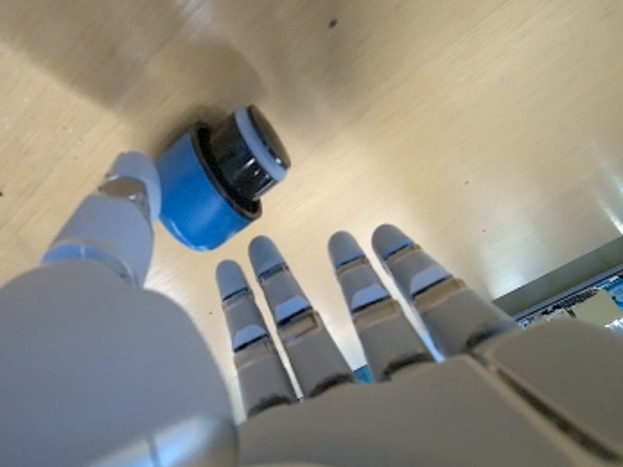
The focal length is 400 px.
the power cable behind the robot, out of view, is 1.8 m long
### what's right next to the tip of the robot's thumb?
a blue and black cylindrical object

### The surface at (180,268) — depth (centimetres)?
approximately 25.6 cm

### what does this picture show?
a robot hand reaching toward a small blue and black object on a pale wooden surface.

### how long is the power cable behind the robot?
1.8 m

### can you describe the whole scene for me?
a grey robot hand with its fingers stretched out is reaching over a light wooden surface. near its thumb there's a short blue cylinder-shaped object with a shiny black end. something cluttered with bits of blue and white shows at the right edge.

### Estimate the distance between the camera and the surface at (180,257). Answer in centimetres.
approximately 24.7 cm

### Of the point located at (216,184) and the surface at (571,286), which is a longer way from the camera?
the surface at (571,286)

